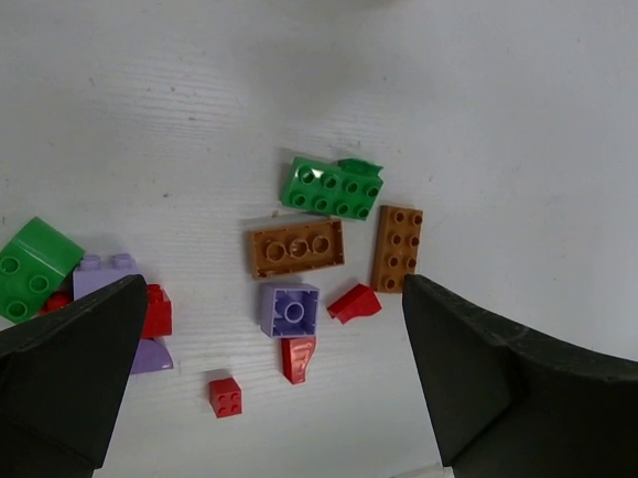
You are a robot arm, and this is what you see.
fingers closest to the green brick located at (x=39, y=258) or the red lego located at (x=359, y=302): the green brick
